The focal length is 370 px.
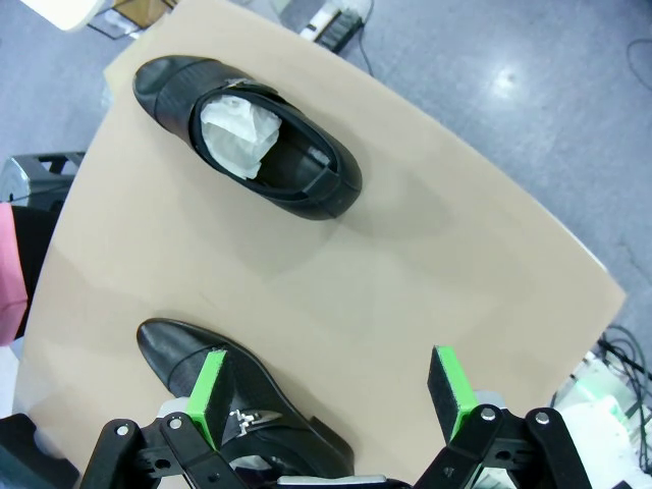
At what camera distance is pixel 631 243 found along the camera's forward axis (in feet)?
3.375

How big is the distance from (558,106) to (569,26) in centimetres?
35.8

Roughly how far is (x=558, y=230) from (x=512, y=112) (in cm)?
98.1

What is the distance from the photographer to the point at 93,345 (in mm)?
410

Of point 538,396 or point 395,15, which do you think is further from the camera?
point 395,15

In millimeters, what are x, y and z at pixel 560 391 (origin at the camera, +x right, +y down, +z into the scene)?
(338, 201, 432)

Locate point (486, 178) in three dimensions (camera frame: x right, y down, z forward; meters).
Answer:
(0.145, -0.067, 0.311)

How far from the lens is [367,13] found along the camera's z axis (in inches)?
44.37

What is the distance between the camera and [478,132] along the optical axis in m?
1.112

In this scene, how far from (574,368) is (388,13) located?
125.7 centimetres

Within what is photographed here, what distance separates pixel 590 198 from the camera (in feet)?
3.438

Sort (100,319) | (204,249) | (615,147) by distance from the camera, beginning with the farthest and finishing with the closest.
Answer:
(615,147) → (100,319) → (204,249)

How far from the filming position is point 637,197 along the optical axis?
100.2 centimetres

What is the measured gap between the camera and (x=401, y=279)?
0.334 meters

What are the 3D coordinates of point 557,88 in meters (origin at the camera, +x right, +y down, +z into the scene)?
(0.808, -0.573, 1.024)

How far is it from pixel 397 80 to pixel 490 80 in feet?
1.057

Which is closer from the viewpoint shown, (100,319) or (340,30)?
(100,319)

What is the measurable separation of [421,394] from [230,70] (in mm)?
361

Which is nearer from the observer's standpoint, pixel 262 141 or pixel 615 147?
pixel 262 141

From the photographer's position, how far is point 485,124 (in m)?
1.103

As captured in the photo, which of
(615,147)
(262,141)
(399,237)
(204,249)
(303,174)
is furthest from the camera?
(615,147)

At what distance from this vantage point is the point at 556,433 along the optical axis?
77mm

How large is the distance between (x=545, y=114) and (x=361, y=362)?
1.154 m
